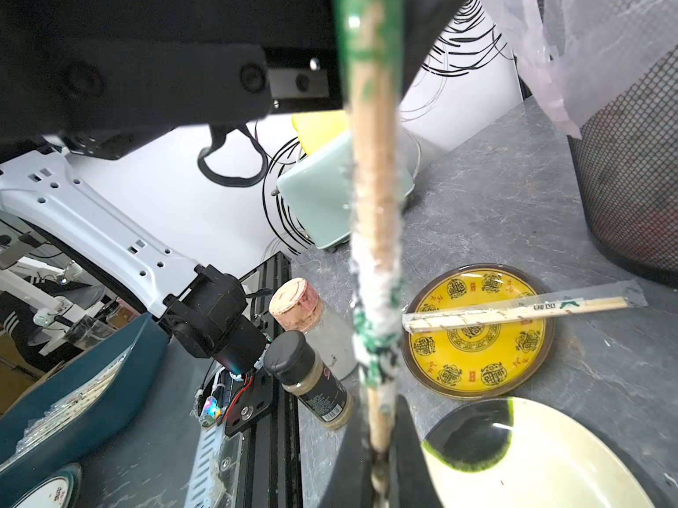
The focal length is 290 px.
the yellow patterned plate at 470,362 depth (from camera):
28 centimetres.
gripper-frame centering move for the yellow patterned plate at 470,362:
Right by 9 centimetres; down by 13 centimetres.
